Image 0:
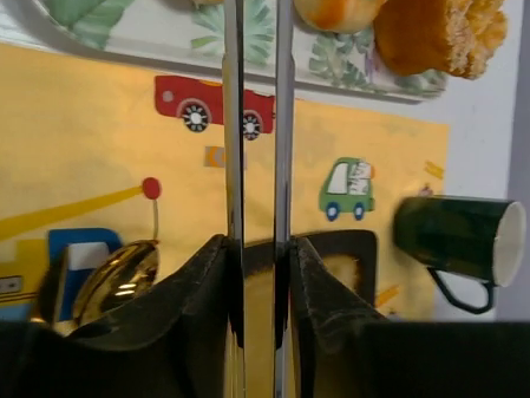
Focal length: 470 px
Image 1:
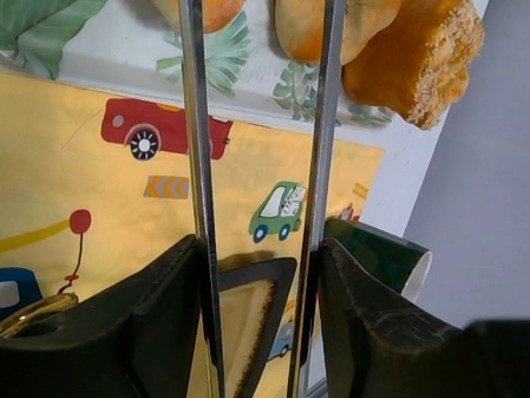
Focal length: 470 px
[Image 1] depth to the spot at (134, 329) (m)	0.087
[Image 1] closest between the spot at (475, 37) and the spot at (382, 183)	spot at (475, 37)
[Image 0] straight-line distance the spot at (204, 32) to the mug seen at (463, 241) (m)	0.301
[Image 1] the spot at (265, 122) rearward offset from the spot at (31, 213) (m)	0.125
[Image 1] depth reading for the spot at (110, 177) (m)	0.251
